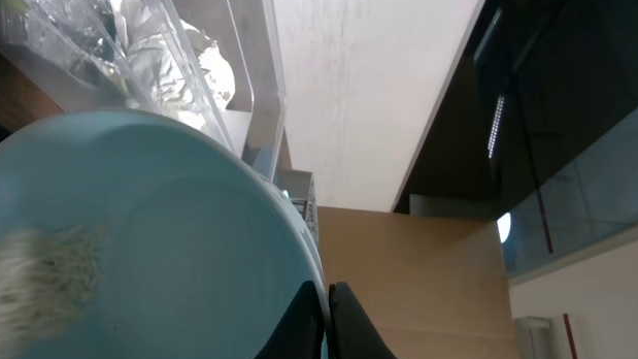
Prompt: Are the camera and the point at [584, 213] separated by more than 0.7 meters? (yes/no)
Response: Yes

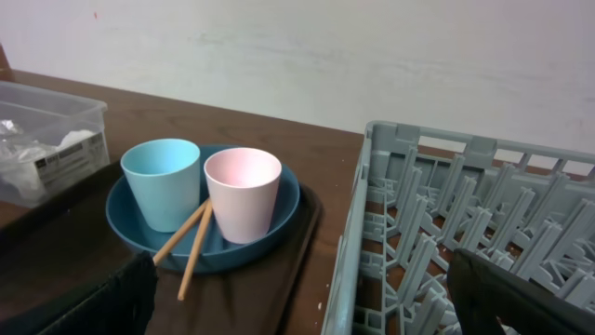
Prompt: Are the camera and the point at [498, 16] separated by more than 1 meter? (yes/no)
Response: No

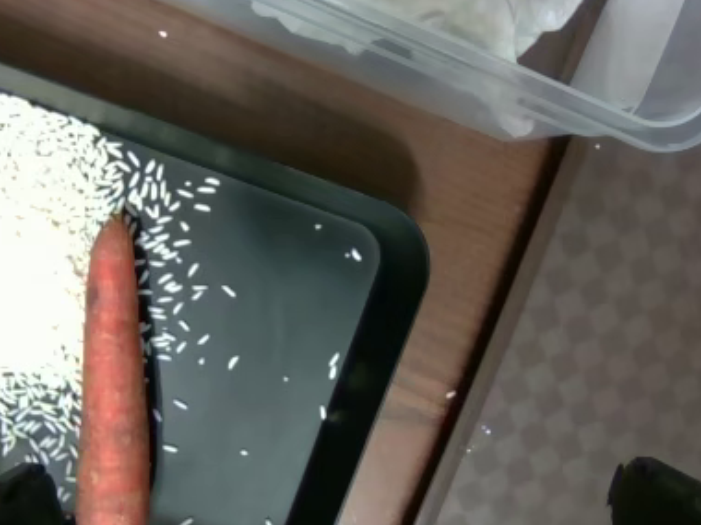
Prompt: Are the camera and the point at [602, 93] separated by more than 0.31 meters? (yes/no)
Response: No

